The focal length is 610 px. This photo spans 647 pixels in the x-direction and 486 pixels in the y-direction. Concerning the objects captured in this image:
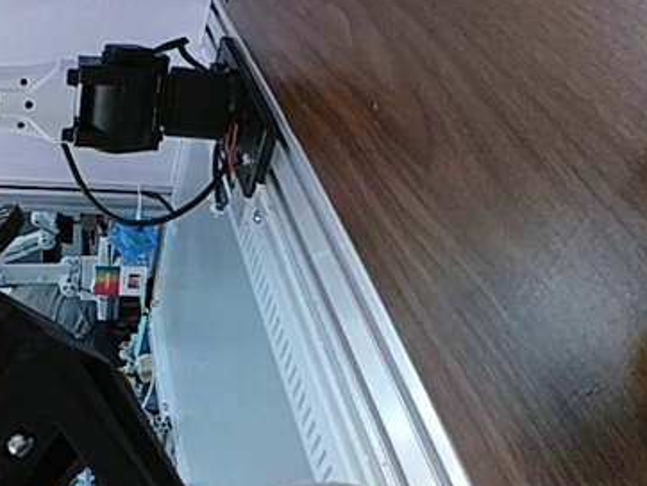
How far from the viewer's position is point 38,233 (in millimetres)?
1268

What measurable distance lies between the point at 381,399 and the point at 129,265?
0.761m

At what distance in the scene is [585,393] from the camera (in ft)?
0.590

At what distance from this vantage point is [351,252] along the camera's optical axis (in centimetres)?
33.7

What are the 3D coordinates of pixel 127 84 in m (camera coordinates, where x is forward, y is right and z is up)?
(0.452, -0.153, 0.126)

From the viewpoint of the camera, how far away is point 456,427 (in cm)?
24.0

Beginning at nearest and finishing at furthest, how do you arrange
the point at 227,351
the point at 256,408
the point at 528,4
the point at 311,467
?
1. the point at 528,4
2. the point at 311,467
3. the point at 256,408
4. the point at 227,351

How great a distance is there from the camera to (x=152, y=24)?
25.55 inches

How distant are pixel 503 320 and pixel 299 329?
19.2 centimetres

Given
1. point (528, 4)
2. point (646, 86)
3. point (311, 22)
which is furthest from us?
point (311, 22)

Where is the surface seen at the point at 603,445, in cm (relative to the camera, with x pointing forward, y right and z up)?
(17.0, 8.9, -6.2)

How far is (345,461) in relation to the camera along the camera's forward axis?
1.058ft

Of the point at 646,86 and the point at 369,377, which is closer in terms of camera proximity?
the point at 646,86

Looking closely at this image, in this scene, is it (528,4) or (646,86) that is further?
(528,4)

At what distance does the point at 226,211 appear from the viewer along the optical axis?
558 millimetres

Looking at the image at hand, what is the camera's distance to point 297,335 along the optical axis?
0.395 meters

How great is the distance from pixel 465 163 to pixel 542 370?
0.298 ft

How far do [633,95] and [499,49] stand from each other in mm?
71

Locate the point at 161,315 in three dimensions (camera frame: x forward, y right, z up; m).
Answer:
(0.881, -0.241, -0.108)

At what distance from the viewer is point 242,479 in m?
0.494

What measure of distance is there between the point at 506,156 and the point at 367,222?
11.1 centimetres

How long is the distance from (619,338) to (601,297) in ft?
0.048
